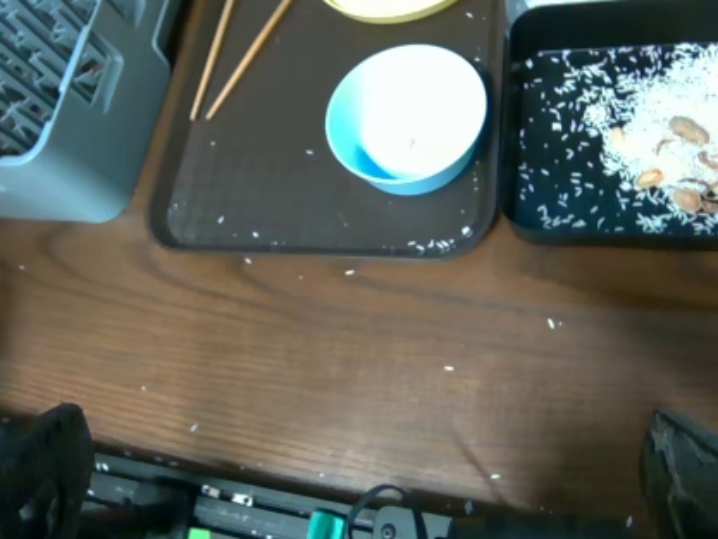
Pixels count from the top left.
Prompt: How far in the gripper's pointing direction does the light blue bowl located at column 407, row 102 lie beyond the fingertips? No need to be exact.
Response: 0.39 m

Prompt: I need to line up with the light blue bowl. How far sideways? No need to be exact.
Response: 0.04 m right

